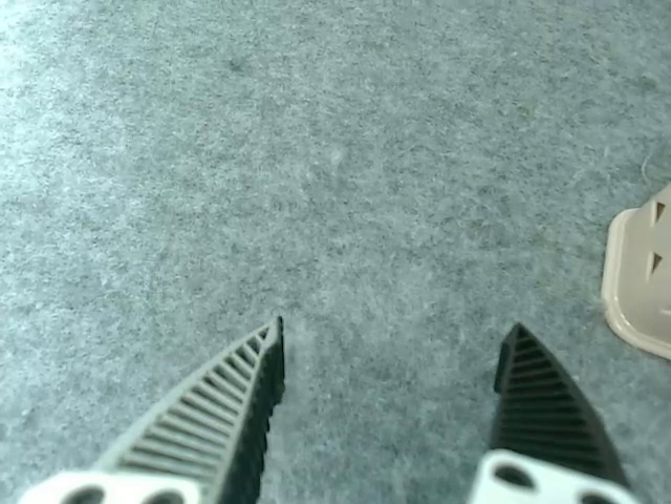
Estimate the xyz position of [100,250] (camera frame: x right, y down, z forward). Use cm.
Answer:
(-8.3, 0.1, 17.6)

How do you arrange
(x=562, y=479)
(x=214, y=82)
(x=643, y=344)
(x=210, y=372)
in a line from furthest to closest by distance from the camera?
(x=214, y=82)
(x=643, y=344)
(x=210, y=372)
(x=562, y=479)

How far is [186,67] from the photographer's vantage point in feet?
0.701

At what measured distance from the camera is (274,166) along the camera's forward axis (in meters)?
0.197

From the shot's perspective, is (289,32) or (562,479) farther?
(289,32)

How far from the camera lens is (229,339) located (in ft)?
0.549

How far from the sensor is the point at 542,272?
19.0 centimetres

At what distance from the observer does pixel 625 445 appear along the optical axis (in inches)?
6.55

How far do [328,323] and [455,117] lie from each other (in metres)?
0.114

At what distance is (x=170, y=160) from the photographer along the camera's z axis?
0.194 meters

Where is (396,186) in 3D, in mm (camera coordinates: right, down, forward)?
(30, -25, 200)

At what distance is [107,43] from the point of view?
21.5 cm

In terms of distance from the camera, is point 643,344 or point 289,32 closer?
point 643,344

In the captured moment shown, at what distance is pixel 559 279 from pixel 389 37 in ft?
0.451

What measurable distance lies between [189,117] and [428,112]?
0.106m

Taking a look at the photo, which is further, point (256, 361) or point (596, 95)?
point (596, 95)

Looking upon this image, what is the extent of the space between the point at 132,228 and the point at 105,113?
0.181 feet

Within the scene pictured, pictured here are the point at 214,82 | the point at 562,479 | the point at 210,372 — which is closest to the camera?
the point at 562,479

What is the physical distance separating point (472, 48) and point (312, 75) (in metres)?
0.083

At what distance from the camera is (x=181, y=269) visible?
17.6cm

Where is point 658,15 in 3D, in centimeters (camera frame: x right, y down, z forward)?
(18.6, -12.9, 26.4)

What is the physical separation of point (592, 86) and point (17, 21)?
10.73 inches

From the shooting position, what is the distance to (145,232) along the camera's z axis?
7.09 inches
